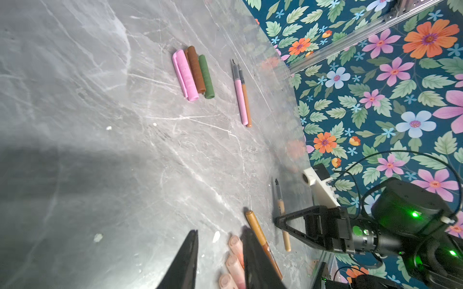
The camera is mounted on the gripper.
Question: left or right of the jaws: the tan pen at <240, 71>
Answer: The tan pen at <240, 71>? right.

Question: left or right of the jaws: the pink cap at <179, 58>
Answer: The pink cap at <179, 58>? left.

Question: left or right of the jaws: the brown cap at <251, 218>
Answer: The brown cap at <251, 218>? right.

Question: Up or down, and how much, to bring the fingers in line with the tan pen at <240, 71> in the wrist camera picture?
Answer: Approximately 68mm up.

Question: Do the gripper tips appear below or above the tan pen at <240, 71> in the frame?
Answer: The gripper tips appear below the tan pen at <240, 71> in the frame.

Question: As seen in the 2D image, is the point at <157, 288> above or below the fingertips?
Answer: The point at <157, 288> appears below the fingertips in the 2D image.

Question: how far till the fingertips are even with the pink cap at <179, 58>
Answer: 156mm from the fingertips.

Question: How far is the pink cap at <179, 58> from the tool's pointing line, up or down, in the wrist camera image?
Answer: Just 89mm up.

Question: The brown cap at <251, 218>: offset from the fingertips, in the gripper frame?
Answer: Move the gripper 45mm right, 108mm down and 107mm forward.

